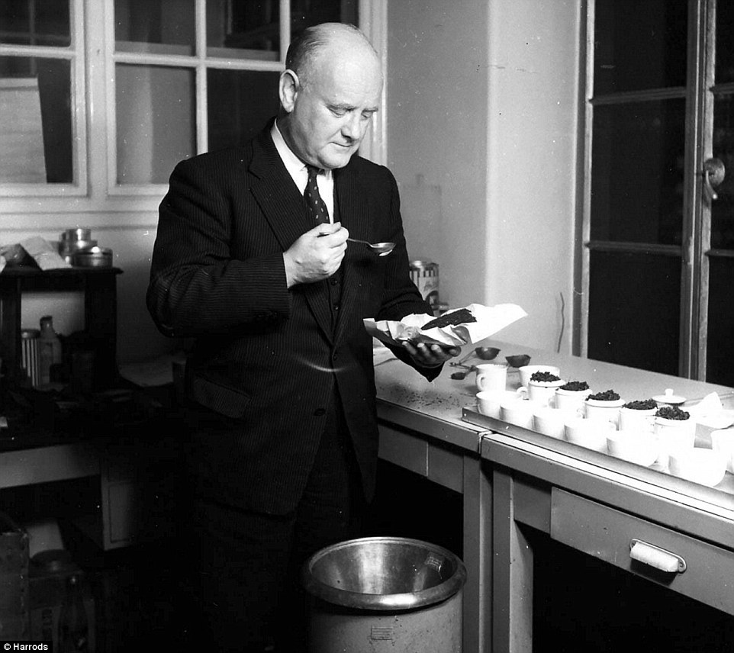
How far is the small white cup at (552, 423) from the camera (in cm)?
216.6
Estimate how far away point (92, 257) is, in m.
3.449
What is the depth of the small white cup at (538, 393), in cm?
241.4
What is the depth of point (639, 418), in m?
2.072
